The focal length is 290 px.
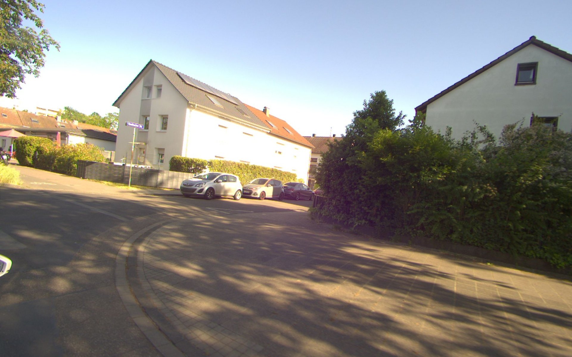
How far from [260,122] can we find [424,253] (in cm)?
2771

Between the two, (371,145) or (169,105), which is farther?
(169,105)

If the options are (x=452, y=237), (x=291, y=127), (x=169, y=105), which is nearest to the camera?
(x=452, y=237)

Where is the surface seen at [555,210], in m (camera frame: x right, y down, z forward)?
(6.19, 0.53, 6.78)

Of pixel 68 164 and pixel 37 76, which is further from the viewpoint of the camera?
pixel 68 164

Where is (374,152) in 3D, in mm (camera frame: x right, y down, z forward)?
(2479, -937, 8369)

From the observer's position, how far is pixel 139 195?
1423cm

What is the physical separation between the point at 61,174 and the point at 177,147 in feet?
25.7

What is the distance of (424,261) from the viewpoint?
6.38m

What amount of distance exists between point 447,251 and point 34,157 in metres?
27.0

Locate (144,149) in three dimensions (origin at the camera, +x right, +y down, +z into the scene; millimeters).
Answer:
(-12996, -3268, 26712)

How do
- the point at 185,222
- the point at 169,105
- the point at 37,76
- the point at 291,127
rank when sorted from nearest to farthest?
the point at 185,222
the point at 37,76
the point at 169,105
the point at 291,127

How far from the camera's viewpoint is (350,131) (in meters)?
10.0

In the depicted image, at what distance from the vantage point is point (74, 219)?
6.87 metres

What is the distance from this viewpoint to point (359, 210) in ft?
29.7

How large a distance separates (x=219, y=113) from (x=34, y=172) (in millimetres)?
13368

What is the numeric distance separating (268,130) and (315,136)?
25.9m

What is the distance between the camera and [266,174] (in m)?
25.4

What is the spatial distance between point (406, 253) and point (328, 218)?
372cm

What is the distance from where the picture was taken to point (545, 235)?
667 cm

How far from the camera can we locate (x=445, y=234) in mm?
7597

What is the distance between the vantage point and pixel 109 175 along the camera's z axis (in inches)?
679
